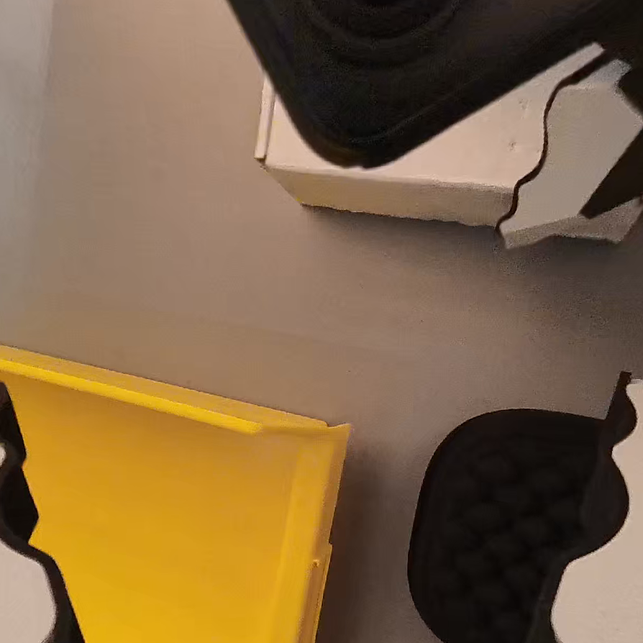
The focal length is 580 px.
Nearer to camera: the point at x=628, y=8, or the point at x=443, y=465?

point at x=628, y=8

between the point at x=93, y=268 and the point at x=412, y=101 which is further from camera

point at x=93, y=268

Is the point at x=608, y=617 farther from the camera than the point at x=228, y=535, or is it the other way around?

point at x=228, y=535

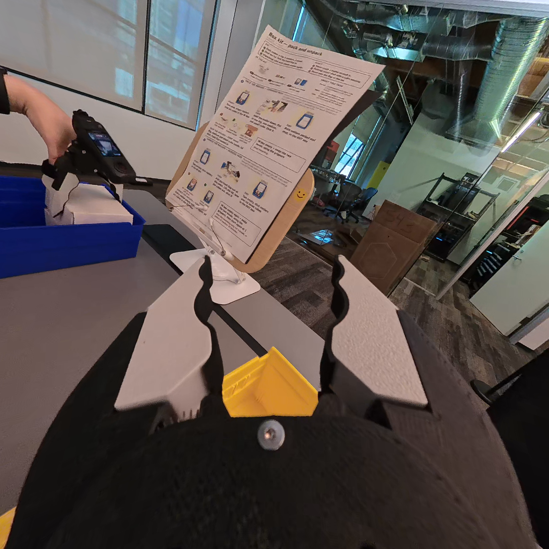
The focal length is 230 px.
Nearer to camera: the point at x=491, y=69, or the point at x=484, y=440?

point at x=484, y=440

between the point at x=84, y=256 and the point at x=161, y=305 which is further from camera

point at x=84, y=256

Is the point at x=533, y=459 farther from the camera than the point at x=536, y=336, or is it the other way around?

point at x=536, y=336

